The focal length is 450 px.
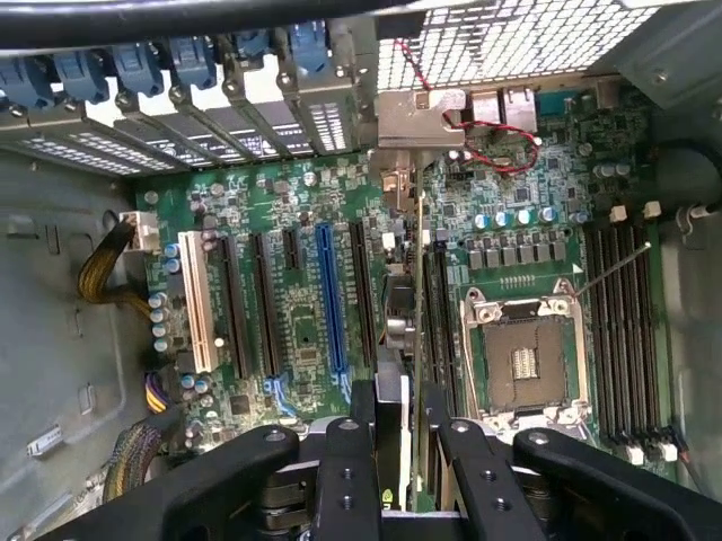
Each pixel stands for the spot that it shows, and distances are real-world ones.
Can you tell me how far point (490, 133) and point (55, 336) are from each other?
25.6 cm

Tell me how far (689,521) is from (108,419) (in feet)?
0.845

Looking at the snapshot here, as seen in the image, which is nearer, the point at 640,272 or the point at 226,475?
the point at 226,475

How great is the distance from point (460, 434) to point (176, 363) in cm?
22.3

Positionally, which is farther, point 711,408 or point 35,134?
point 711,408

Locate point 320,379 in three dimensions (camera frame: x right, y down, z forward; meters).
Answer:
(-0.025, 0.066, 0.281)

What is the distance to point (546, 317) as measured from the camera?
10.77 inches

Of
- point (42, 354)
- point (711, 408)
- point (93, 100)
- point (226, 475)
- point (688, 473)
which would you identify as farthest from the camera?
point (688, 473)

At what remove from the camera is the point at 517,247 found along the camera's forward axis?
27.2cm

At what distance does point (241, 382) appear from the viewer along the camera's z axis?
281 mm

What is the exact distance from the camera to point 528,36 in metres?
0.179

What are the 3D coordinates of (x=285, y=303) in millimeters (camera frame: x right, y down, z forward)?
(-47, 18, 279)

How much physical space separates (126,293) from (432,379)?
19.1 centimetres

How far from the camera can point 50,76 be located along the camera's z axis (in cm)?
15.8

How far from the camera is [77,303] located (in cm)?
22.6

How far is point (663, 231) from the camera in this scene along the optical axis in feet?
0.887

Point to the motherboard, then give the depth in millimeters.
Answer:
(297, 338), 280 millimeters

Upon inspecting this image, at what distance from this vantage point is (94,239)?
0.245 meters
